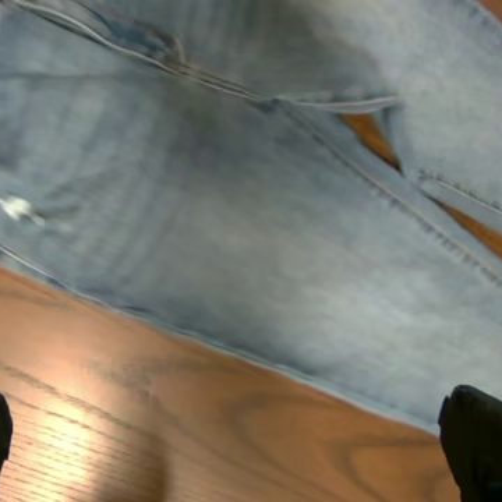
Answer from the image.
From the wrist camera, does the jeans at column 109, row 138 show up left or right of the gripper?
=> left
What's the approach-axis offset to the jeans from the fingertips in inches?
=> 12.3 inches
